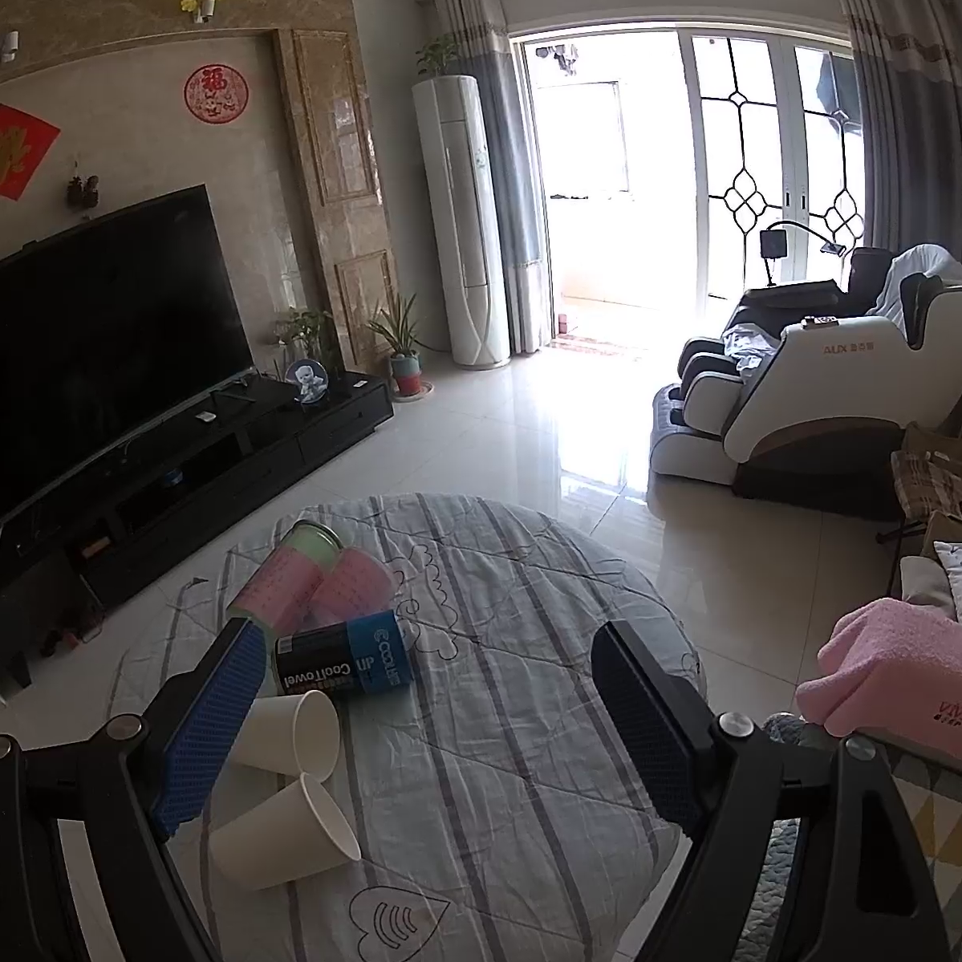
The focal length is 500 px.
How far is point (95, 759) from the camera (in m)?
0.061
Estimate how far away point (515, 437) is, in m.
2.177
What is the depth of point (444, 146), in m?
2.154
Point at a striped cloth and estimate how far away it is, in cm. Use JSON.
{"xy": [513, 840], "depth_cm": 28.5}
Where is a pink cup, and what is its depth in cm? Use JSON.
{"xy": [361, 583], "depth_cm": 45.9}
